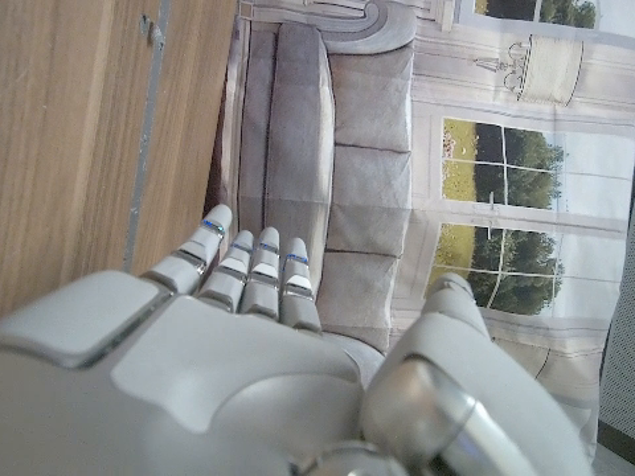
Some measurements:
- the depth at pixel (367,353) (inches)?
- It's 22.6in away.
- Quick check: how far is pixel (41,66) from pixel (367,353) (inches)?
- About 22.3in.
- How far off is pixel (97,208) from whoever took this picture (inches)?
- Maybe 8.8in.
